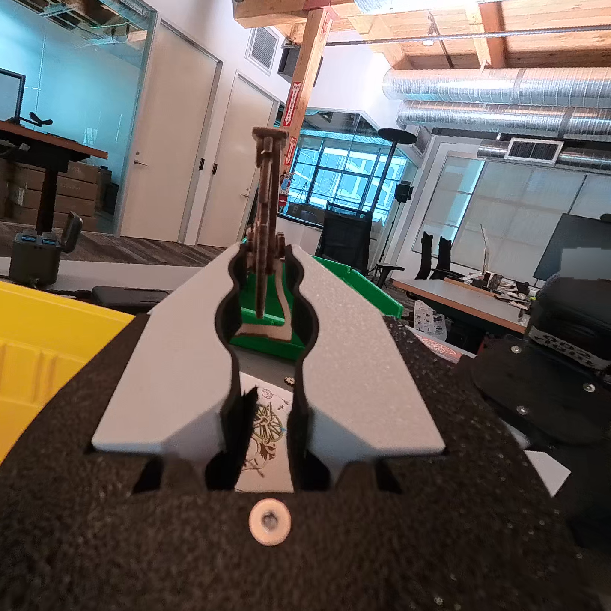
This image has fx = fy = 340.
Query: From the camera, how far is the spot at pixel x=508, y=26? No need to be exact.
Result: 13 ft or so.
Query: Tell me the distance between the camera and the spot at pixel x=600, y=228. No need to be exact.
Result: The camera is 16 ft from the spot at pixel x=600, y=228.
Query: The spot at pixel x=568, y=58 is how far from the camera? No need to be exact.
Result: Estimated at 14 ft.
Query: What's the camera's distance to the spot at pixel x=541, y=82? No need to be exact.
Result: 13 ft, roughly.
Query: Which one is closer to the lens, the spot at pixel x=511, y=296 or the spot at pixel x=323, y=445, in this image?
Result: The spot at pixel x=323, y=445 is closest.
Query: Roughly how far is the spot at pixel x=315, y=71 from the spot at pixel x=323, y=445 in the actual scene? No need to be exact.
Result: That's roughly 14 ft.
